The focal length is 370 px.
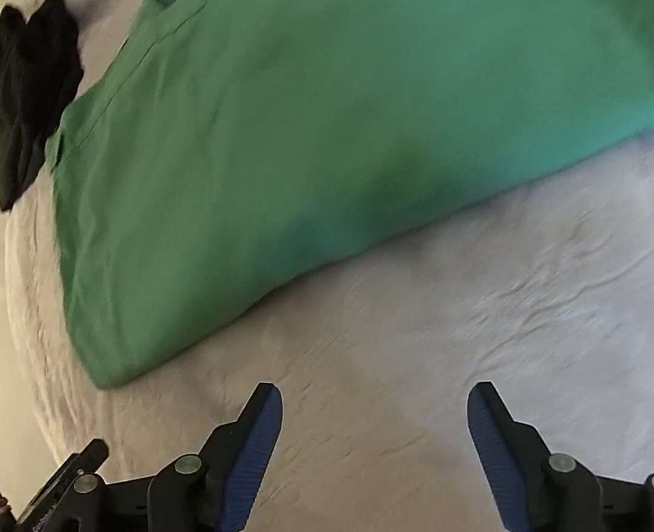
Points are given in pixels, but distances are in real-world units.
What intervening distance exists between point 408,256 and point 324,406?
0.283 ft

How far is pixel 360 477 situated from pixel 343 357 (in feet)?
0.213

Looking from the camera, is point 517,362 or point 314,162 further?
point 314,162

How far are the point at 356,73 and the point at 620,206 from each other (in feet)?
0.429

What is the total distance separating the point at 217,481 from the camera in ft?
0.227

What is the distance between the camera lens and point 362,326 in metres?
0.170

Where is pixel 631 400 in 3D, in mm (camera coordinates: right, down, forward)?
(121, 53, 105)

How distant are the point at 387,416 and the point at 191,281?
0.139 meters

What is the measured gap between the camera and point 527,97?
117 millimetres

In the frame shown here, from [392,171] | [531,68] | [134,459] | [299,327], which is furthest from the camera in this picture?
[134,459]

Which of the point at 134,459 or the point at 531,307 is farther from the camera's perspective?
the point at 134,459

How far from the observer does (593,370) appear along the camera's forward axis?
115 mm

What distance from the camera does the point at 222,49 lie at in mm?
214

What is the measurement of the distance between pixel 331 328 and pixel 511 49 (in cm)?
15.0

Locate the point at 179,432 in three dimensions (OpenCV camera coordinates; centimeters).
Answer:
(-11.4, 12.1, 24.4)

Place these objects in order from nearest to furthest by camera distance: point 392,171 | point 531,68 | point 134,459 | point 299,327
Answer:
1. point 531,68
2. point 392,171
3. point 299,327
4. point 134,459

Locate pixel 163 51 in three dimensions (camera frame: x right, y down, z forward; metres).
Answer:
(-0.132, -0.167, 0.236)

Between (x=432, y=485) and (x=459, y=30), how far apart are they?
20.8 cm

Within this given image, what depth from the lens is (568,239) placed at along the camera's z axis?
122 mm

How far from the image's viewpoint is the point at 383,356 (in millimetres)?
164

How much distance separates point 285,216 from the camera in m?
0.183

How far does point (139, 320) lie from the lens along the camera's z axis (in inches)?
9.71

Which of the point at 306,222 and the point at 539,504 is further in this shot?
the point at 306,222
